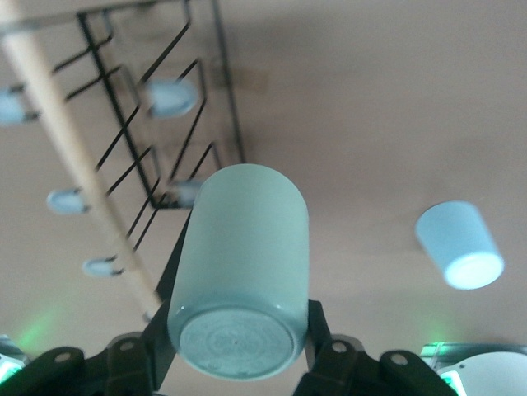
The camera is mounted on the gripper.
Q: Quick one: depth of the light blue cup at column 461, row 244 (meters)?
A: about 0.342 meters
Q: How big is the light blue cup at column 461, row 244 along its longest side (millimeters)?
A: about 102 millimeters
